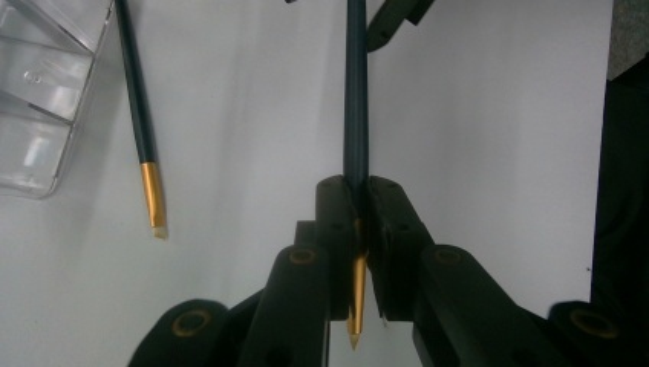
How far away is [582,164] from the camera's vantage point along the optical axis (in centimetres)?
21.0

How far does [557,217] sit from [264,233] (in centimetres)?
17.9

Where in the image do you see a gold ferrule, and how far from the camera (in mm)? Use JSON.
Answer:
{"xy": [152, 193], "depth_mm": 177}

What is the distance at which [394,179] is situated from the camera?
19.7 centimetres

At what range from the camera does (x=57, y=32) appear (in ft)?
0.61

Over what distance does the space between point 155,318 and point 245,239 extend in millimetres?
62

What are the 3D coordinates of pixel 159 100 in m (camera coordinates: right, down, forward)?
(-0.095, -0.048, 0.191)

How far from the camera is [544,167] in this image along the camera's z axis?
207mm

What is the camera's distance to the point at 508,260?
197 mm

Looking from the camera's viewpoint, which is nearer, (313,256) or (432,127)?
(313,256)

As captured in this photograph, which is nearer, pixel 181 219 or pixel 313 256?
pixel 313 256

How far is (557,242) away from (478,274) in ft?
0.59

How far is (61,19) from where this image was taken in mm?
187

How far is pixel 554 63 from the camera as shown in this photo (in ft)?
0.71

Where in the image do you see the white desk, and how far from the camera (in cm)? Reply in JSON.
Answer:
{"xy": [490, 138], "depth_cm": 20.6}

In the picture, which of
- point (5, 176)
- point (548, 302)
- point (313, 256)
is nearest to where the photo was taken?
point (313, 256)

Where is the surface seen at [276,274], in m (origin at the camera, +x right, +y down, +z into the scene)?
(-0.009, 0.017, 0.063)

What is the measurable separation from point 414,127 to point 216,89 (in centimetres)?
12.0

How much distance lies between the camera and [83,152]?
0.601 ft

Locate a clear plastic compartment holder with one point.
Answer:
[42,84]
